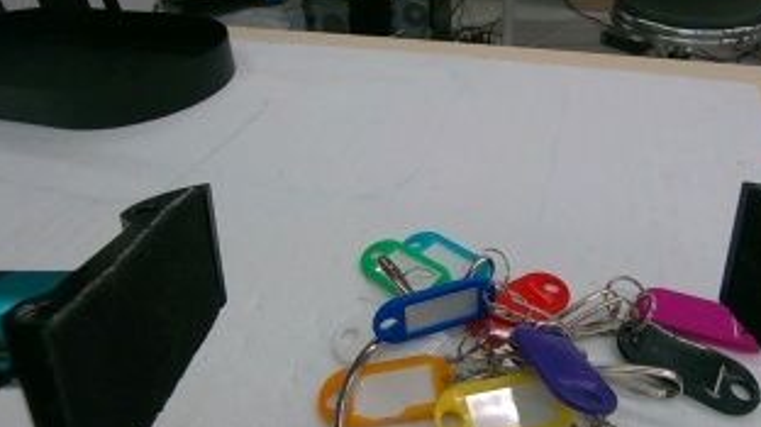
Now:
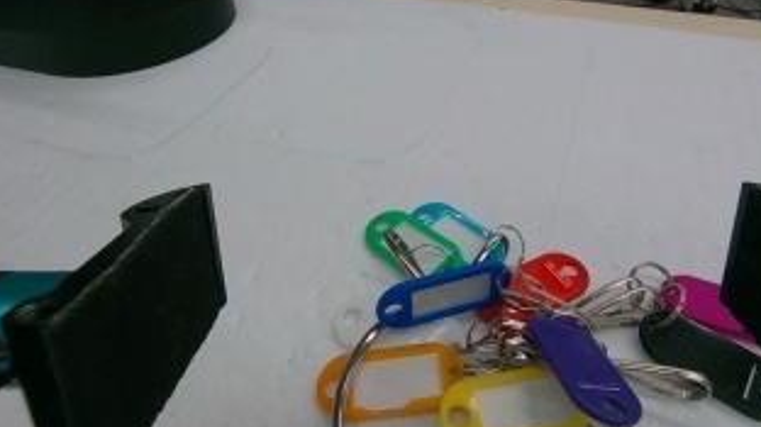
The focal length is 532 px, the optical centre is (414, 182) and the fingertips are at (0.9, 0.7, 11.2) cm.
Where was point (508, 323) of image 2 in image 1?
[495, 333]
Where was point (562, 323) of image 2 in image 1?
[544, 331]
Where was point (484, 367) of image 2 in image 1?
[474, 375]
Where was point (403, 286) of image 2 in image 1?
[397, 301]
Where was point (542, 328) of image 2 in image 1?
[526, 335]
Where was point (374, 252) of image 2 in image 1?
[370, 278]
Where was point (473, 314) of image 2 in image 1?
[463, 329]
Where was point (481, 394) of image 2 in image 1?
[472, 398]
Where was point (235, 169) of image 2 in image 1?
[237, 208]
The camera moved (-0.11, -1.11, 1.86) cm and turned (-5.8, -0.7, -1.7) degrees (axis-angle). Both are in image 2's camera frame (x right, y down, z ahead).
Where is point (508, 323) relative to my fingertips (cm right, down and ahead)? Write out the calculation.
In image 1: (495, 333)
Lens distortion: small
Without the rotation = (495, 333) rotated by (5.8, 0.7, 1.7) degrees = (496, 279)
Disparity in y = 279 − 323 = -44 px
Pixels from centre = 279 − 182 = 97 px
Depth = (focal length × move down − pixels from centre × move ahead) / disparity = (532 × (-1.11) − 97 × 1.86) / (-44) = (-590.52 − 180.42) / (-44) = -770.94 / (-44) = 17.5 cm
Right of the camera = (x − centre x) × depth / focal length = (508 − 414) × 17.5 / 532 = 3.1 cm
Down from the camera = (y − centre y) × depth / focal length = (323 − 182) × 17.5 / 532 = 4.6 cm
Offset = (right, down, depth) − fingertips = (3.1, 4.6, 17.5) − (0.9, 0.7, 11.2) = (2.2, 3.9, 6.3) cm
Between the fingers? no
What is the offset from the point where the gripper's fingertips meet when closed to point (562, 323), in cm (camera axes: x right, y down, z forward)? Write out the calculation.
In image 1: (544, 331)
Lens distortion: small
Without the rotation = (544, 331) rotated by (5.8, 0.7, 1.7) degrees = (544, 278)
Disparity in y = 278 − 323 = -45 px
Pixels from centre = 278 − 182 = 96 px
Depth = (focal length × move down − pixels from centre × move ahead) / disparity = (532 × (-1.11) − 96 × 1.86) / (-45) = (-590.52 − 178.56) / (-45) = -769.08 / (-45) = 17.1 cm
Right of the camera = (x − centre x) × depth / focal length = (562 − 414) × 17.1 / 532 = 4.8 cm
Down from the camera = (y − centre y) × depth / focal length = (323 − 182) × 17.1 / 532 = 4.5 cm
Offset = (right, down, depth) − fingertips = (4.8, 4.5, 17.1) − (0.9, 0.7, 11.2) = (3.9, 3.8, 5.9) cm
Between the fingers? no
